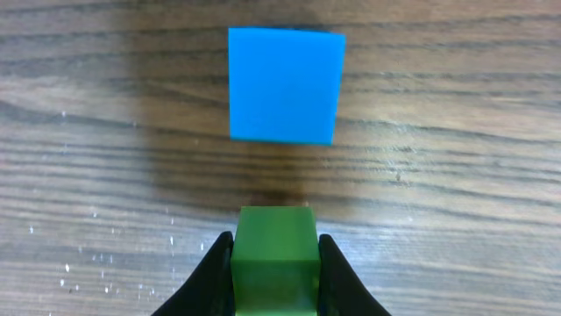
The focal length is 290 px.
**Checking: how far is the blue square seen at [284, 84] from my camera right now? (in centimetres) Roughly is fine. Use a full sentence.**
The camera sees the blue square seen at [284, 84] at a depth of 7 cm.

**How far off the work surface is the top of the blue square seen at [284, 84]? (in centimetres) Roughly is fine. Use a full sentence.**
Measured up from the work surface, the highest point of the blue square seen at [284, 84] is at 3 cm.

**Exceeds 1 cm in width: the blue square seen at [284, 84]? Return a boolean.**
true

